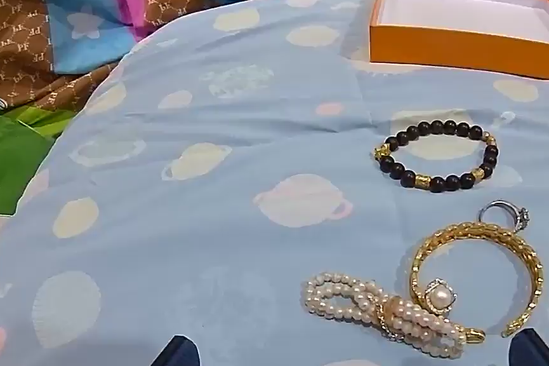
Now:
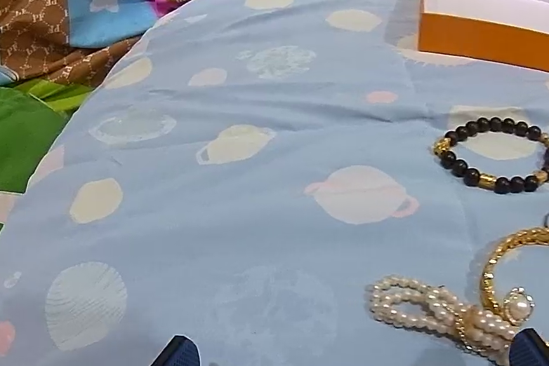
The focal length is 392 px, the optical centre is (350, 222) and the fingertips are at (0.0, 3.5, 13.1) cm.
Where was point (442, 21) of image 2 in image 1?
[392, 32]
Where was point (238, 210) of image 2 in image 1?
[196, 220]
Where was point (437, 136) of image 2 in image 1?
[378, 142]
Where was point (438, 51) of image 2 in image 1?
[389, 61]
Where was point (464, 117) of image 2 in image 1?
[406, 122]
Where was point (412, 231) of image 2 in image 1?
[346, 231]
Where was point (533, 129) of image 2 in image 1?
[474, 129]
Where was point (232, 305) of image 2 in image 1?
[187, 304]
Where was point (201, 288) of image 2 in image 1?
[163, 291]
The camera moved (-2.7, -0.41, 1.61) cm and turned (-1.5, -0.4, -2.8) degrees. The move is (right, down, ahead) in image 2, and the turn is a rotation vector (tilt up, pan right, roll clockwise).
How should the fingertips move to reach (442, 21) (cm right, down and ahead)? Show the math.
Same point in image 1: (392, 32)
Lens distortion: too large to triangulate
Depth ≈ 24.8 cm
Right of the camera ≈ 6.6 cm
Down from the camera ≈ -14.3 cm
Offset = (right, down, depth) − fingertips = (6.6, -14.3, 24.8) − (0.0, 3.5, 13.1) = (6.6, -17.8, 11.7) cm
Is that point where the fingertips would close? no
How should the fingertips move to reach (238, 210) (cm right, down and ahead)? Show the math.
Same point in image 1: (196, 220)
Lens distortion: too large to triangulate
Depth ≈ 17.8 cm
Right of the camera = (x − centre x) × depth / focal length = (238 − 350) × 17.8 / 392 = -5.1 cm
Down from the camera = (y − centre y) × depth / focal length = (210 − 222) × 17.8 / 392 = -0.5 cm
Offset = (right, down, depth) − fingertips = (-5.1, -0.5, 17.8) − (0.0, 3.5, 13.1) = (-5.1, -4.0, 4.7) cm
Is that point where the fingertips would close? no
